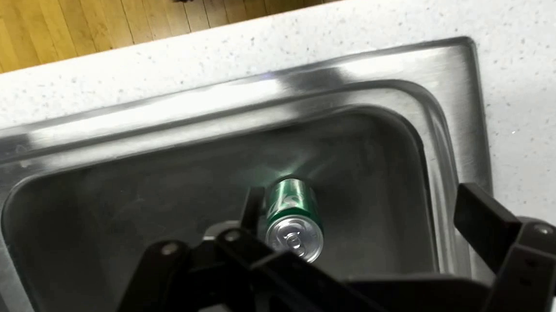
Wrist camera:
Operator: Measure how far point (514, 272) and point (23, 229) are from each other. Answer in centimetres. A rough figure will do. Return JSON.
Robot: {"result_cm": 37}
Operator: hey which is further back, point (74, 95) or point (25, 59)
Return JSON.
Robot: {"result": "point (25, 59)"}
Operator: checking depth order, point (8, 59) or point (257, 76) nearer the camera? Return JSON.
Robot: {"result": "point (257, 76)"}
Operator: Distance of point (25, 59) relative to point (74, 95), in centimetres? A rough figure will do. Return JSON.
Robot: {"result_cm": 108}
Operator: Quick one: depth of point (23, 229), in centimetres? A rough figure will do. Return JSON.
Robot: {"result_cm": 32}
